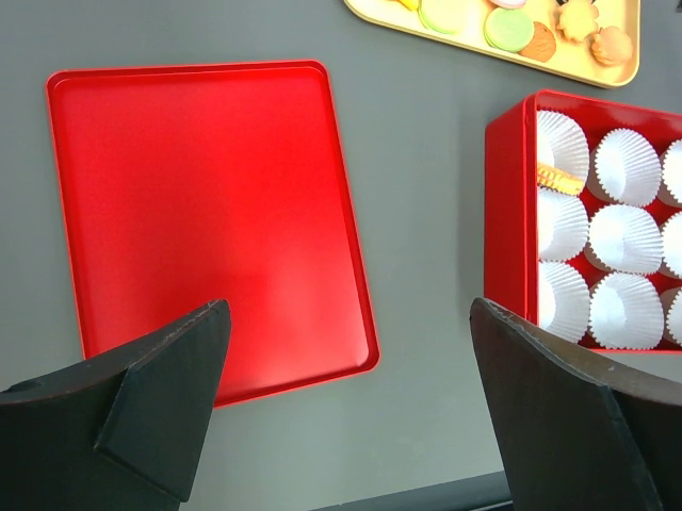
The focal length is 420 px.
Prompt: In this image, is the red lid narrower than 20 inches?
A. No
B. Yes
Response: B

